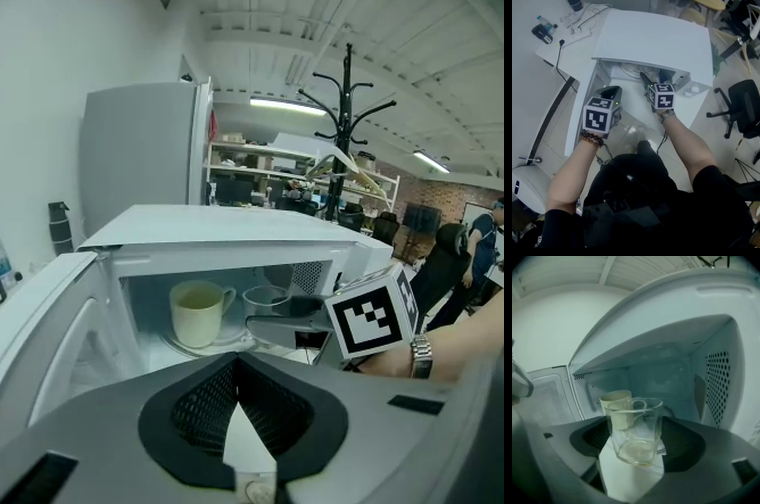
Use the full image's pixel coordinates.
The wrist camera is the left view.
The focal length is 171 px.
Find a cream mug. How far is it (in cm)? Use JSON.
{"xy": [198, 314], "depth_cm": 23.5}
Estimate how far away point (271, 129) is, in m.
2.916
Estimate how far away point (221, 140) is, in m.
2.675
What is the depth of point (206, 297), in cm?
29.6
